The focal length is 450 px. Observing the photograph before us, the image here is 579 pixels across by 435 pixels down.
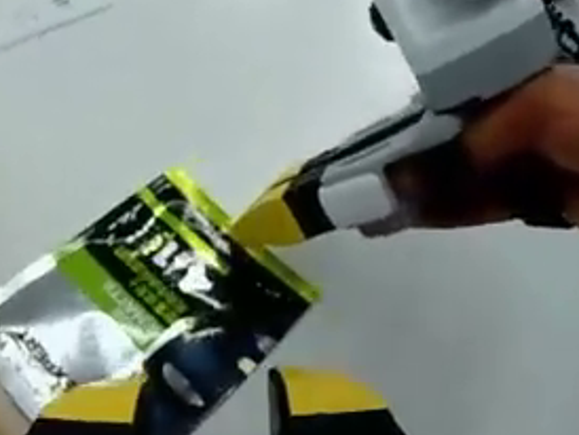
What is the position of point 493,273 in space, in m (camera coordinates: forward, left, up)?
(0.324, -0.161, -0.045)

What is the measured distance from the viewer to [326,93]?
38.3 centimetres

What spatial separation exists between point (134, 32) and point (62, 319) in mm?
262

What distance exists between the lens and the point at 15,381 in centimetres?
17.1

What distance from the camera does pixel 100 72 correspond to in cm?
30.7

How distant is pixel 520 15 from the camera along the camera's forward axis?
0.141 meters

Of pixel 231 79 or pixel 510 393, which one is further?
pixel 231 79

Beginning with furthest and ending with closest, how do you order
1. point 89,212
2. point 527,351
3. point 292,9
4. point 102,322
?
point 292,9
point 527,351
point 89,212
point 102,322

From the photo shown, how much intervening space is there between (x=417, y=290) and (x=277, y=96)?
188 mm

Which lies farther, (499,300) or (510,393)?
(499,300)

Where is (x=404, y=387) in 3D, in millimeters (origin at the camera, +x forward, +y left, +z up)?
(244, -70, -98)

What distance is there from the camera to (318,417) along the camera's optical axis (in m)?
0.090

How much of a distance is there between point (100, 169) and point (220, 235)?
0.085 meters

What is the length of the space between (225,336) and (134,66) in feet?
0.733

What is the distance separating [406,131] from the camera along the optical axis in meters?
0.184

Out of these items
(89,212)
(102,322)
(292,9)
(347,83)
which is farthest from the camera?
(292,9)

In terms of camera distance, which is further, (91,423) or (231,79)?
(231,79)

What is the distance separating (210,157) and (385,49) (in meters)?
0.286

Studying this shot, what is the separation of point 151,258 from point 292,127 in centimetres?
15.9

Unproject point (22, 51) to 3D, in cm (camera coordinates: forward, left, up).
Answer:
(29.3, 20.8, 13.2)

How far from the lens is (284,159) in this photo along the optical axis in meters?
0.317

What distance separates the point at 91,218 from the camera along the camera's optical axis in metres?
0.237

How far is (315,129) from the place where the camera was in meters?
0.348
